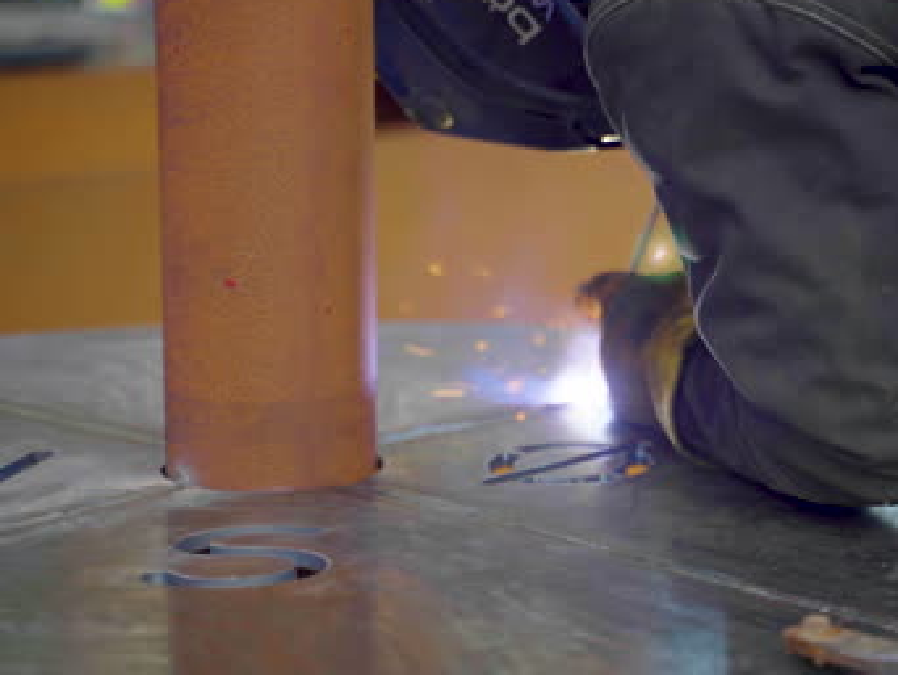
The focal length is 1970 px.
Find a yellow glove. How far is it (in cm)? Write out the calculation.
Location: (641, 342)
Edges: (631, 274), (676, 447)
Size in pixels = √((676 - 631)² + (447 - 274)²) = 179 px
Actual size ≈ 13.0 cm
Depth = focal length · actual size / size in pixels = 1970 · 13.0 / 179 = 143.1 cm
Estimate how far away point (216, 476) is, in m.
1.258
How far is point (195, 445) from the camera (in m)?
1.259
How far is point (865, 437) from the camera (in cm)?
116.1
